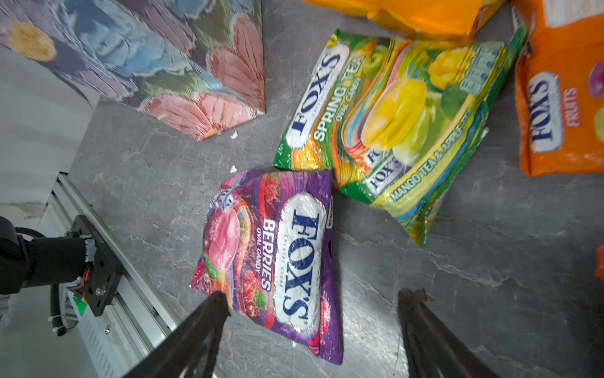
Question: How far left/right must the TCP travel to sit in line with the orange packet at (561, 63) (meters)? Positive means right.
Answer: +0.142

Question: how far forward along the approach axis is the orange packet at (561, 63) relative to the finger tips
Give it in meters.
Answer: 0.071

